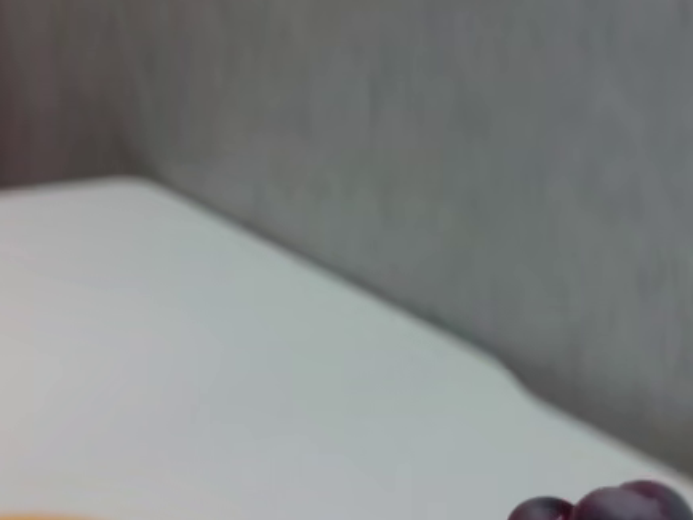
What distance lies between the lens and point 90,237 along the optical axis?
28.46 inches

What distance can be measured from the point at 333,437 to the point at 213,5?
1.308ft

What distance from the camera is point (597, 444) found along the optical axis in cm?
57.6

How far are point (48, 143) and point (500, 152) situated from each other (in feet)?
1.707

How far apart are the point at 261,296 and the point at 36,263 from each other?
154mm

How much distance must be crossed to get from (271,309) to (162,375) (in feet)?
0.414

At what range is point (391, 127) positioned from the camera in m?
0.681

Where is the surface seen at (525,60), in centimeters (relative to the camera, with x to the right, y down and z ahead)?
(11.1, -12.4, 59.9)

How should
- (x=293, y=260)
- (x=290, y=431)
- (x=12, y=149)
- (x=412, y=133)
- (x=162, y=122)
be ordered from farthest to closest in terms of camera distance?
(x=12, y=149), (x=162, y=122), (x=293, y=260), (x=412, y=133), (x=290, y=431)

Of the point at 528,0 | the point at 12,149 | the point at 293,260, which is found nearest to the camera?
the point at 528,0

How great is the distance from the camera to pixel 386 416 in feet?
1.837

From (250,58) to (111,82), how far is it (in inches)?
7.23

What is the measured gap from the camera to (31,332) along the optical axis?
0.573 meters

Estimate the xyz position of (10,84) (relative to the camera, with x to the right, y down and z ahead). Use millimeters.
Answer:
(-340, -178, 987)

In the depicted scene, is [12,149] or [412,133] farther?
[12,149]

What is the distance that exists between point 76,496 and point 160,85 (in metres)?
0.472

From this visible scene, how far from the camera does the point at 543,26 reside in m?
0.587

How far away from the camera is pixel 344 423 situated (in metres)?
0.543

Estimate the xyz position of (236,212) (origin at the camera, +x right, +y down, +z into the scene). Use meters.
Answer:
(-0.092, -0.040, 0.807)

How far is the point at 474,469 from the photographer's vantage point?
524 millimetres

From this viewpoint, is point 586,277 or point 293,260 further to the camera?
point 293,260

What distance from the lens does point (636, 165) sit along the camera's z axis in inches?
22.33

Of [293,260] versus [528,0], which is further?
[293,260]
